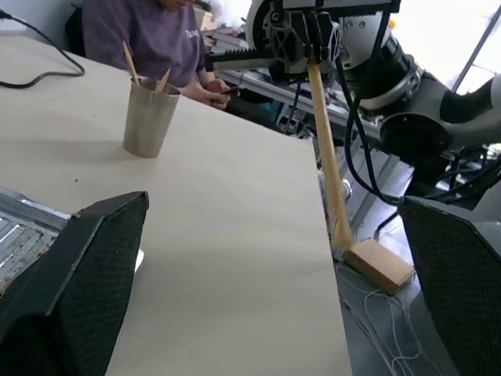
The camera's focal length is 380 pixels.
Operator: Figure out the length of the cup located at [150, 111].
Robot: 9.7 cm.
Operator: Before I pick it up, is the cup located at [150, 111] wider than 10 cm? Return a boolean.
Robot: False
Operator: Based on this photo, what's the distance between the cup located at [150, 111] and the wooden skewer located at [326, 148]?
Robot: 30.7 cm.
